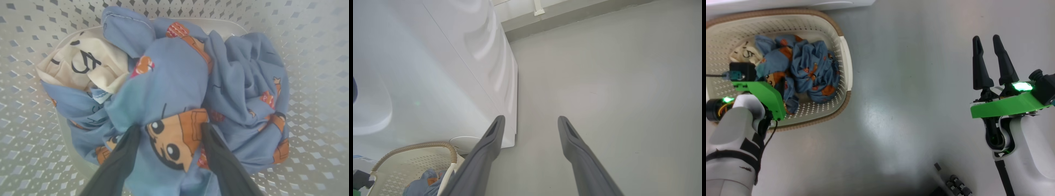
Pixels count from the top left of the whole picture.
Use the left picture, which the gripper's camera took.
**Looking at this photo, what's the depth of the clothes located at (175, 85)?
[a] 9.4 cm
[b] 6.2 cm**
[a]

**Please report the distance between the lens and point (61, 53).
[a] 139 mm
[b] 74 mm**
[a]

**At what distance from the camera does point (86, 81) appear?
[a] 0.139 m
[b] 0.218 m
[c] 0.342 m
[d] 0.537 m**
[a]

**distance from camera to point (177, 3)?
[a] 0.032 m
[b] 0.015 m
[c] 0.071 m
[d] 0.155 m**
[d]

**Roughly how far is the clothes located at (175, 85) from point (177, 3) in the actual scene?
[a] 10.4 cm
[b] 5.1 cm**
[a]

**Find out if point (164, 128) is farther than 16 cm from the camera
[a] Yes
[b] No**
[b]

